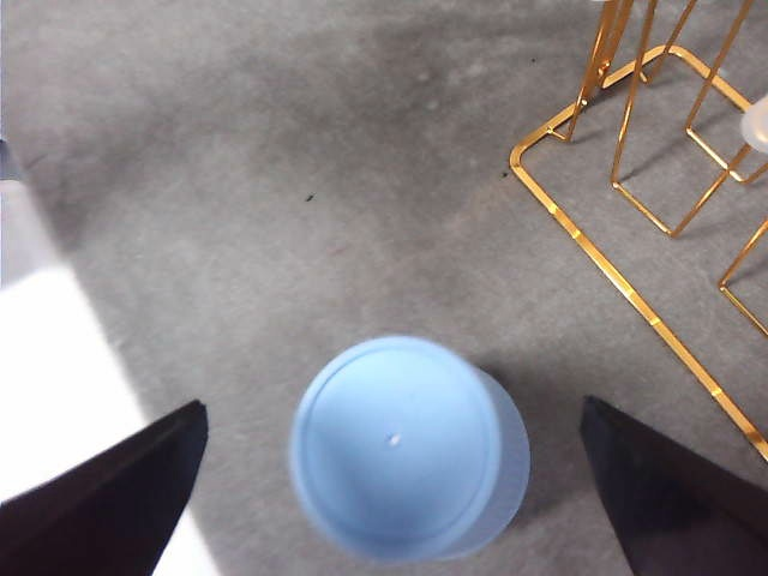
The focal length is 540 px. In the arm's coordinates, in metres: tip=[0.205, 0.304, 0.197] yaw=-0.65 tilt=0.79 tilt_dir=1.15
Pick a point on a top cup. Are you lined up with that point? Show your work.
Top cup: at (402, 444)
Going straight down, the gripper lands at: (434, 446)
Offset right in the image ≈ -0.011 m
Offset up in the image ≈ 0.001 m
Image right, in the arm's axes = (cos(yaw), sin(yaw)) = (cos(-0.65), sin(-0.65)) = (0.796, -0.605)
Image up, in the arm's axes = (-sin(yaw), cos(yaw)) = (0.605, 0.796)
Move = offset right × image right + offset up × image up = -0.011 × (0.796, -0.605) + 0.001 × (0.605, 0.796) = (-0.008, 0.007) m
Goal = tip + move = (0.205, 0.304) + (-0.008, 0.007) = (0.197, 0.311) m
Length of the move = √((-0.008)² + 0.007²) = 0.011 m
Lined up (within 0.02 m)? 0.011 < 0.02, so yes
